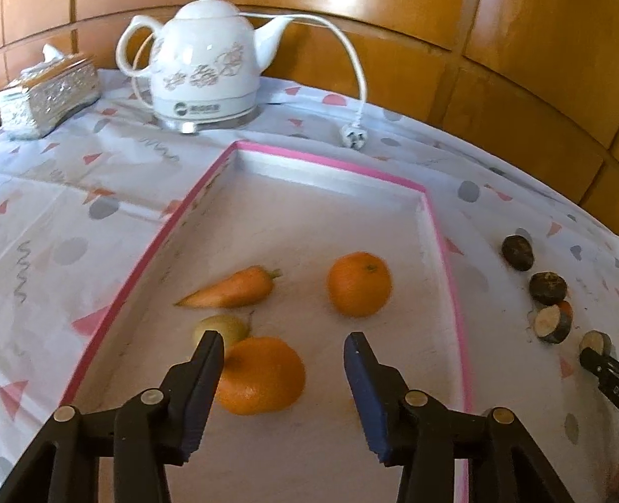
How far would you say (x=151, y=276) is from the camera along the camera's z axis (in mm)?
163

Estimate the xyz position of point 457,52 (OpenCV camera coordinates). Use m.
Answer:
(0.239, -0.309, 0.365)

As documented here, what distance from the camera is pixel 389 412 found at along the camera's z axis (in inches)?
2.84

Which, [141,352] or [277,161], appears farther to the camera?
[277,161]

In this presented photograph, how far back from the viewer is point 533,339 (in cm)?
21.3

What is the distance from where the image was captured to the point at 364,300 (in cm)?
16.9

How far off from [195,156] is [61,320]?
205 millimetres

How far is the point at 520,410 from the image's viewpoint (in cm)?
16.0

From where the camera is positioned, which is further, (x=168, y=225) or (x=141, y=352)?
(x=168, y=225)

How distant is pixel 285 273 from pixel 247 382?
0.098 metres

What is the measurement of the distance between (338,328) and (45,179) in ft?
1.104

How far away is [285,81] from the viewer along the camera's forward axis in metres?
0.435

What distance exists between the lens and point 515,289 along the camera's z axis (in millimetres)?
255

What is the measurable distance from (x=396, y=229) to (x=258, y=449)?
8.05 inches

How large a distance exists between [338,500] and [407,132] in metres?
0.461

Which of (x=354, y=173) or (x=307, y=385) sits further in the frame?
(x=354, y=173)

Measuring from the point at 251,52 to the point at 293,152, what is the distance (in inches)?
6.54

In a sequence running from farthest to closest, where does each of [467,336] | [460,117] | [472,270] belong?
[460,117] → [472,270] → [467,336]

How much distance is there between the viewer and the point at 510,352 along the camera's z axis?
19.7 cm

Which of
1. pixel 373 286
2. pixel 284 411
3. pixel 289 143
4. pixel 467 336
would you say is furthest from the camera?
pixel 289 143

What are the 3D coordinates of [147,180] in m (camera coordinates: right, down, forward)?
(-0.151, -0.067, 0.254)

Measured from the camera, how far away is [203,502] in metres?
0.097

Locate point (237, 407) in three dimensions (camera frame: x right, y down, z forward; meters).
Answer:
(-0.030, 0.067, 0.116)
